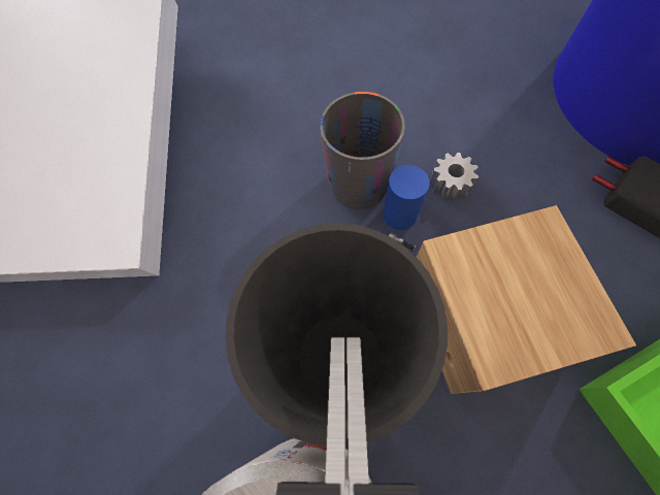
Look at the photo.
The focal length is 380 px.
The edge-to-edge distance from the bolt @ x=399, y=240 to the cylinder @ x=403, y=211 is 0.004 m.
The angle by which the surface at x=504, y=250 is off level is 0°.
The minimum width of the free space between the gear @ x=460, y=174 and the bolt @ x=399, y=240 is 0.043 m.
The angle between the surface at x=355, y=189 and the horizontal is 87°.
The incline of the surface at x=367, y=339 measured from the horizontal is 1°.
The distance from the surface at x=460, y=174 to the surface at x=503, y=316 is 0.122 m.
